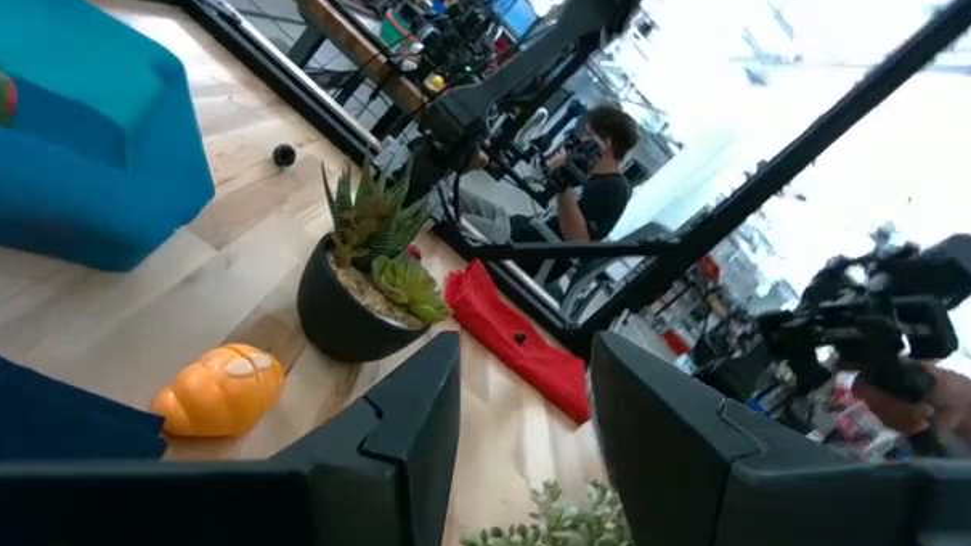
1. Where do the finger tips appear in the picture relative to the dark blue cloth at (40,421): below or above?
above
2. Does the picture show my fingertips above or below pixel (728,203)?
below
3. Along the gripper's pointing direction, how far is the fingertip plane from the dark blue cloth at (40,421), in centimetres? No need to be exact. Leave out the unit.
7
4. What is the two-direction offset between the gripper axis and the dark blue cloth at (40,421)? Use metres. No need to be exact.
left: 0.19, down: 0.07
